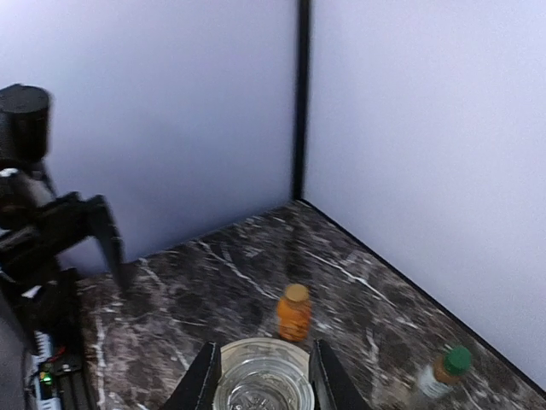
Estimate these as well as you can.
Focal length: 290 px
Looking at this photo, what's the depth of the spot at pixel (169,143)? about 658 mm
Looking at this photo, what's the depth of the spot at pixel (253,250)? about 733 mm
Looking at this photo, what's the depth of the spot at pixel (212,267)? about 681 mm
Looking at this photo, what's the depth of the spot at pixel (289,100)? about 793 mm
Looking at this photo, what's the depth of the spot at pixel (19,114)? about 167 mm
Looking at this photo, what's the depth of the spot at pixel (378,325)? about 536 mm
